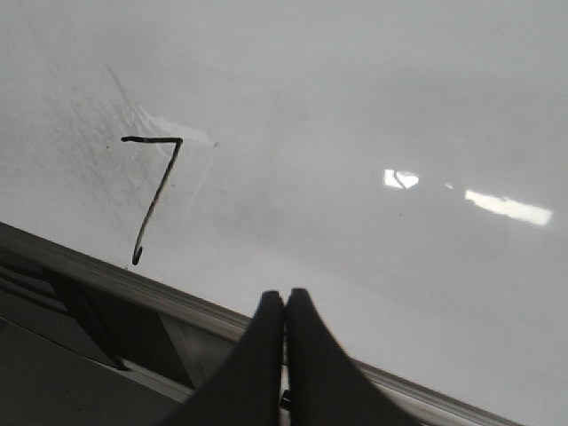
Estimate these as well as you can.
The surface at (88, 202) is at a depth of 31.4 cm.
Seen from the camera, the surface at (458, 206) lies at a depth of 23.1 cm.
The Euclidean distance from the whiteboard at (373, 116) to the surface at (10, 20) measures 27.3 cm.
